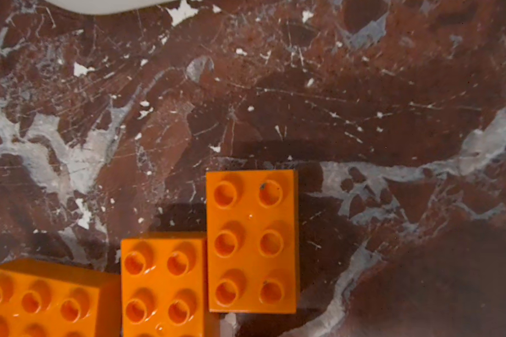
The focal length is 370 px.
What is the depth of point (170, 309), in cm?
13.6
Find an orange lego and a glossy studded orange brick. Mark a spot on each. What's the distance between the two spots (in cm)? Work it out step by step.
Orange lego: at (251, 199), depth ≈ 13.4 cm
Glossy studded orange brick: at (49, 304), depth ≈ 14.3 cm
Offset in the image plane ≈ 8.7 cm
Depth offset = 14.3 - 13.4 = 0.9 cm
Straight-line distance = √(offset in the image plane² + depth offset²) = √(8.7² + 0.9²) = 8.7 cm
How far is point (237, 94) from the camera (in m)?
0.152
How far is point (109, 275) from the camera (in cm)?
15.5
